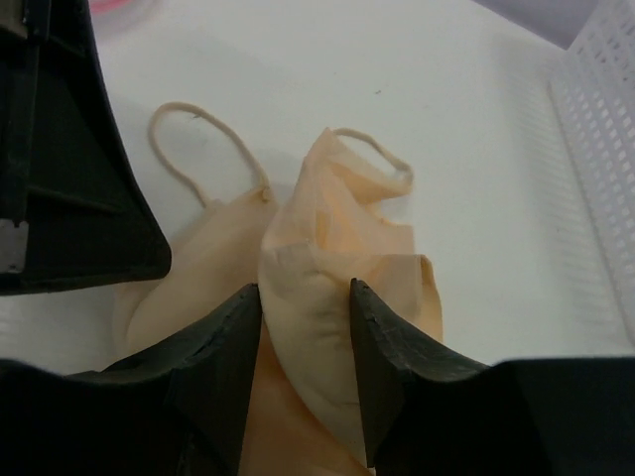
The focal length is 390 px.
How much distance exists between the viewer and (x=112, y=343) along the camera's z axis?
175 millimetres

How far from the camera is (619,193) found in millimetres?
317

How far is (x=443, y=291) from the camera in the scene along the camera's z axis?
9.79 inches

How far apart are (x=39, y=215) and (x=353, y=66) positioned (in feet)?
0.855

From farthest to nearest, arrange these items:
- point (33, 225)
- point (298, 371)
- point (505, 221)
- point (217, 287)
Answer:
point (505, 221) > point (217, 287) > point (298, 371) > point (33, 225)

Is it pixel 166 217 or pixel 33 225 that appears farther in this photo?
pixel 166 217

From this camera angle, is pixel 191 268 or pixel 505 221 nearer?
pixel 191 268

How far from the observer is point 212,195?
22.0 centimetres

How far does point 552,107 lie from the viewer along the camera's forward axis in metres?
0.379

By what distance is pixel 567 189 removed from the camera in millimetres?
335

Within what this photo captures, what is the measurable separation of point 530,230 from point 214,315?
0.272 m

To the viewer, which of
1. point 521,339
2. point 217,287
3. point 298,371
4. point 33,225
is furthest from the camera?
point 521,339

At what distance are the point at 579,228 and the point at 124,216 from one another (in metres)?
0.339

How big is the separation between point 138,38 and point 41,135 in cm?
18.5

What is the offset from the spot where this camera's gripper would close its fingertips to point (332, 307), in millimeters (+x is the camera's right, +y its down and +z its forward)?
(10, 6, 0)

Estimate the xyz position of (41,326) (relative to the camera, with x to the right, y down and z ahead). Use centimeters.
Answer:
(-12.0, 3.7, 16.8)

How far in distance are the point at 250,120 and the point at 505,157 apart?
0.212 meters

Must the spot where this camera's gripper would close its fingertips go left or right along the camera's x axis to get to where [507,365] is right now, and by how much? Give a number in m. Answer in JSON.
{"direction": "right", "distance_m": 0.022}

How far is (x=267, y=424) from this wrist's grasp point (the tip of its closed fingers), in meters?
0.053

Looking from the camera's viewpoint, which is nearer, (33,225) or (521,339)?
(33,225)

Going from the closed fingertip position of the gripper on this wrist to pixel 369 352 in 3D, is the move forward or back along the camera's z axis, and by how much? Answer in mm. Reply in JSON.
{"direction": "back", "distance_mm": 55}

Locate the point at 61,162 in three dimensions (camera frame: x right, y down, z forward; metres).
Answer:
(-0.069, -0.021, 0.103)

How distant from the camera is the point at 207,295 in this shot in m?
0.177

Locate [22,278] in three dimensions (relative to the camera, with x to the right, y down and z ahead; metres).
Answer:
(-0.066, 0.008, 0.086)

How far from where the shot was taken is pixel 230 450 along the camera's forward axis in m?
0.094

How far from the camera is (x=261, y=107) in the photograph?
25.6 centimetres

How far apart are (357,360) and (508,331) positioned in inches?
6.91
